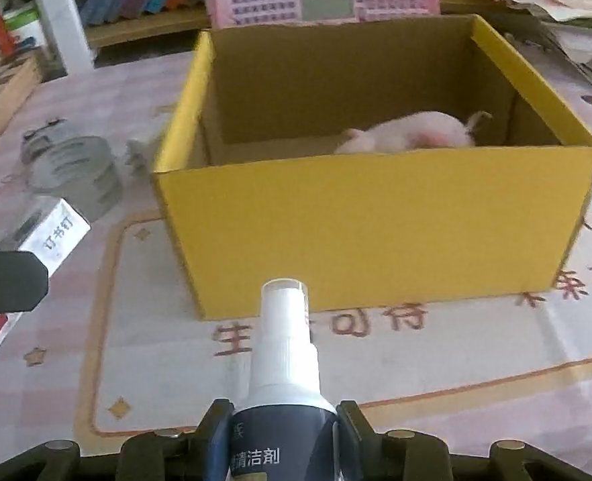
**Question:** What's the depth to the dark blue spray bottle at pixel column 283, row 451 (m)?
**Answer:** 0.111 meters, roughly.

**Question:** What's the depth to the surface at column 506, row 335 (m)?
**Answer:** 0.295 meters, roughly.

**Question:** What's the depth to the surface at column 357, row 284 (m)?
**Answer:** 0.303 meters, roughly.

**Question:** What's the depth to the surface at column 570, row 269 (m)?
**Answer:** 0.330 meters, roughly.

**Question:** What's the depth to the surface at column 519, row 402 (m)?
**Answer:** 0.261 meters, roughly.

**Question:** What's the depth to the surface at column 196, row 191 (m)?
**Answer:** 0.249 meters, roughly.

**Question:** Find the distance between the surface at column 543, row 90 and the camera. (in m)
**Answer:** I'd say 0.293 meters.

